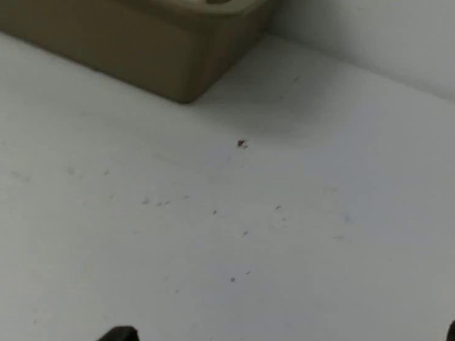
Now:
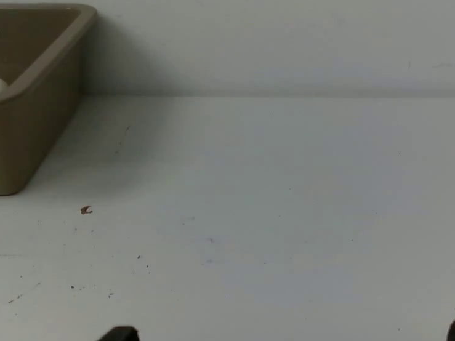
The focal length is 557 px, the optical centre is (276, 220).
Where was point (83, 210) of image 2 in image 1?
[239, 142]
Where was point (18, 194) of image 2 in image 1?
[188, 104]
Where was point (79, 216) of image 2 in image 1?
[234, 147]
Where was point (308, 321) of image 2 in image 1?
[418, 335]
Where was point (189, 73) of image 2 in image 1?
[372, 47]
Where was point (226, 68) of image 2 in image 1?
[410, 56]
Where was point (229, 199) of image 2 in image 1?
[374, 185]
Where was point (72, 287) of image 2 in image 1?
[213, 211]
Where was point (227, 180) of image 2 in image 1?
[377, 166]
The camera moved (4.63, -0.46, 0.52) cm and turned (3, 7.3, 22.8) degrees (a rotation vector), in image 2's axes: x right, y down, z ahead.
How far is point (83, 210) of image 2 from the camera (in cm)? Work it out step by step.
Match in image 1: (239, 142)
Lens distortion: small
Corrected for the turn = (239, 142) rotated by (-3, -7.3, -22.8) degrees = (147, 204)
Disparity in x = 147 − 83 = 64 px
Pixels from centre = 147 − 276 = -129 px
Depth = (focal length × move right − pixels from centre × move ahead) / disparity = (557 × 4.63 − (-129) × 0.52) / 64 = (2578.91 − (-67.08)) / 64 = 2645.99 / 64 = 41.3 cm
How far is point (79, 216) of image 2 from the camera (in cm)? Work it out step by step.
Match in image 1: (234, 147)
Lens distortion: small
Corrected for the turn = (234, 147) rotated by (-3, -7.3, -22.8) degrees = (144, 211)
Disparity in x = 144 − 79 = 65 px
Pixels from centre = 144 − 276 = -132 px
Depth = (focal length × move right − pixels from centre × move ahead) / disparity = (557 × 4.63 − (-132) × 0.52) / 65 = (2578.91 − (-68.64)) / 65 = 2647.55 / 65 = 40.7 cm
